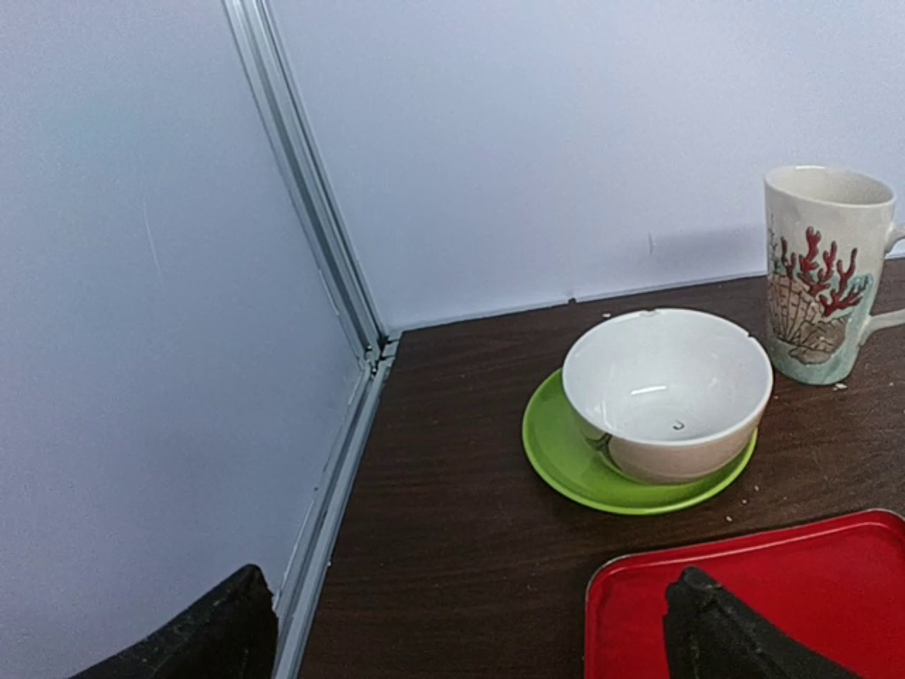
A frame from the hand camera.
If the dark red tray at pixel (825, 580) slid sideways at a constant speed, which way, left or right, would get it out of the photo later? Left
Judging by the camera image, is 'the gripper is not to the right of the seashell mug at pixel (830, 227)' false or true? True
